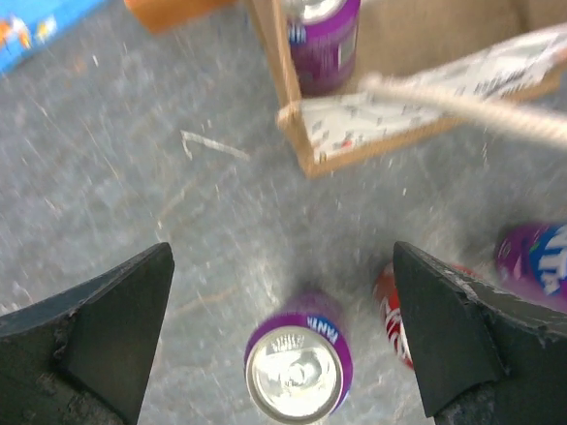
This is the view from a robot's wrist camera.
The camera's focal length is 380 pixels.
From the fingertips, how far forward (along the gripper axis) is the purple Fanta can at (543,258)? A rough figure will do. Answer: ~4 cm
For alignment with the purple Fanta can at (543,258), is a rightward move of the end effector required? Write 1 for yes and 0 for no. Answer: 1
